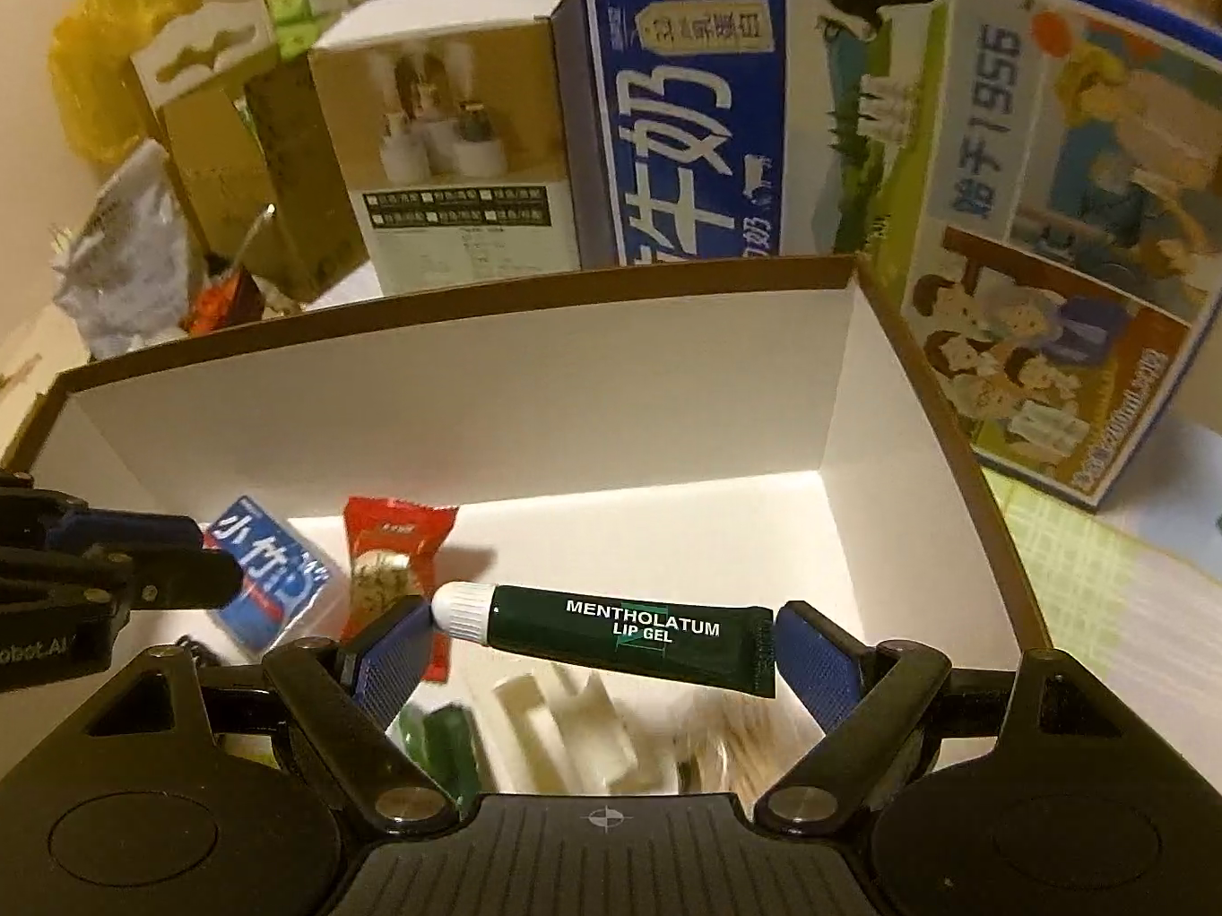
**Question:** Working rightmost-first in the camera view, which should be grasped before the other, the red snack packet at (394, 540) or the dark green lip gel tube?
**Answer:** The dark green lip gel tube

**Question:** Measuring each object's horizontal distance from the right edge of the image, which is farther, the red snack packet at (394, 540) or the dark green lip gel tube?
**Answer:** The red snack packet

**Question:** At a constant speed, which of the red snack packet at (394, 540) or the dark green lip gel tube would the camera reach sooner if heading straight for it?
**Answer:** The dark green lip gel tube

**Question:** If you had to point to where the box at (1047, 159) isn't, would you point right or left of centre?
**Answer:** Left

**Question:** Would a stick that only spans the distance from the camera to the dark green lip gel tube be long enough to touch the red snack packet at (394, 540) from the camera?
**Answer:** No

